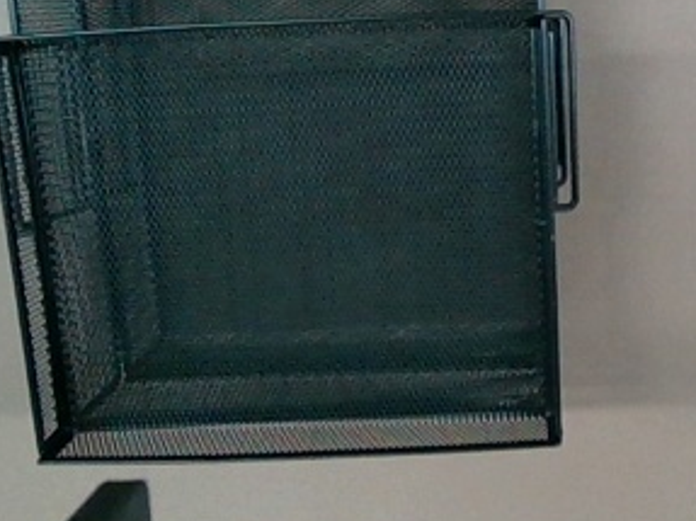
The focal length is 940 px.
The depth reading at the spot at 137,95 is 0.574 meters.
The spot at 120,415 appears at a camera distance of 0.499 meters.
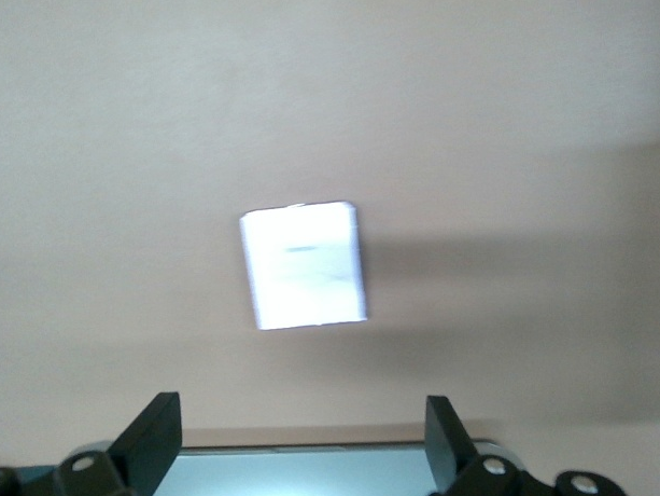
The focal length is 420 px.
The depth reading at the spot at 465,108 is 0.282 meters.
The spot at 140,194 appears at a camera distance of 0.297 meters.
